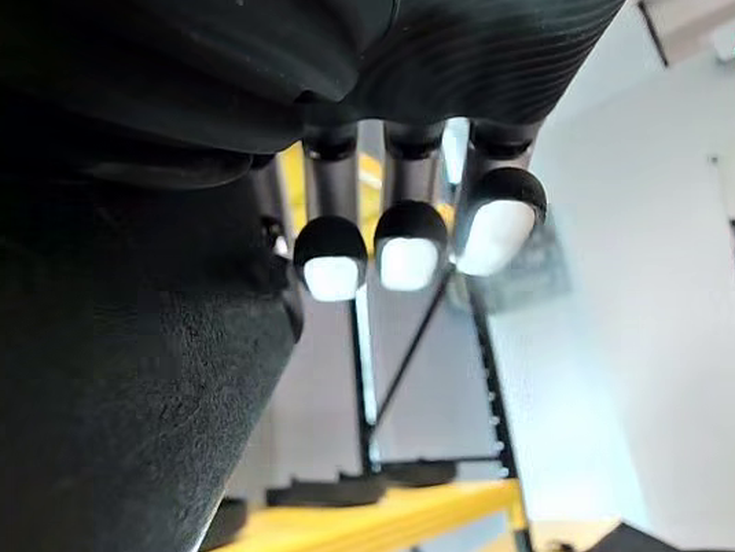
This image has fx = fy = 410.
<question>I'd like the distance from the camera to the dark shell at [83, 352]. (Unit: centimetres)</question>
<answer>6.8 cm</answer>
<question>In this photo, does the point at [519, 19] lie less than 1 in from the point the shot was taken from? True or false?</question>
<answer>false</answer>
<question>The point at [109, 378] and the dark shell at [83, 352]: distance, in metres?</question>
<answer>0.006 m</answer>
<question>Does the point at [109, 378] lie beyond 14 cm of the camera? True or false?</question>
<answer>false</answer>
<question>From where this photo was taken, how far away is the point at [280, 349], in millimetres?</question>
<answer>98 mm</answer>
